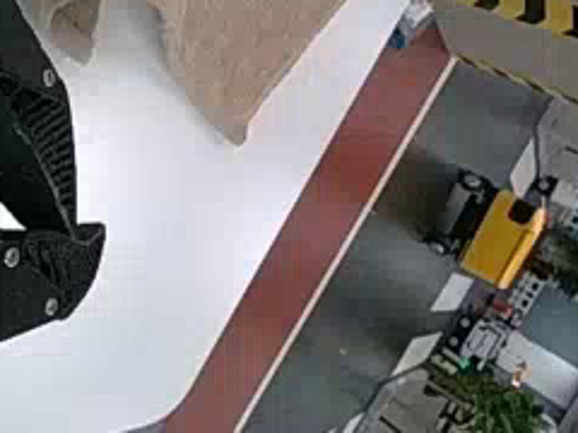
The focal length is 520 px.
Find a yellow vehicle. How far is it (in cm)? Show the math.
Location: (490, 224)
Opposite edges: (465, 270), (507, 191)
Size in the image = √((507 - 465)² + (270 - 191)²) = 89 px
Physical size ≈ 72.7 cm
Distance from the camera = focal length × physical size / size in the image = 520 × 72.7 / 89 = 424.8 cm
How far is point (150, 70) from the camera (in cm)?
34.8
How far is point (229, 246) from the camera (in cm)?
52.4
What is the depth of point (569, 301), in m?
12.101
